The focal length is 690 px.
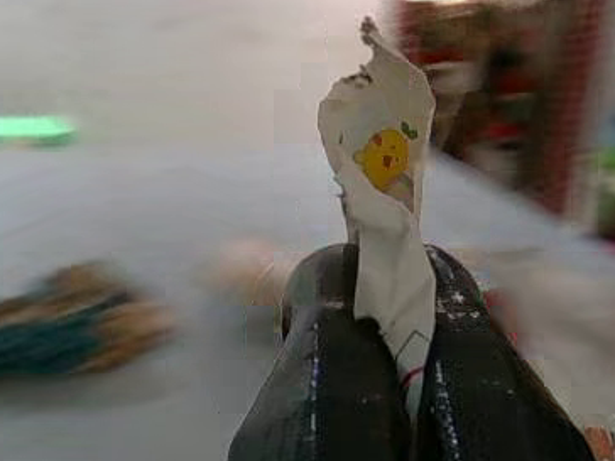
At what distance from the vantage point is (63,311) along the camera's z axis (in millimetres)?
356

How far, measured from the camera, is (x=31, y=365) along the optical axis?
1.128 ft

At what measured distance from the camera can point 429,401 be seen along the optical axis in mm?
64

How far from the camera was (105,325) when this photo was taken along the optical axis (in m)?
0.36

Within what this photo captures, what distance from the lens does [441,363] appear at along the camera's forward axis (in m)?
0.06

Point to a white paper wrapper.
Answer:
[380,152]

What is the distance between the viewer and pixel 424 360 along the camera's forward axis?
2.60 inches

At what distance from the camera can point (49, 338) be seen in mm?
342

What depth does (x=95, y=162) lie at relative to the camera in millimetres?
893
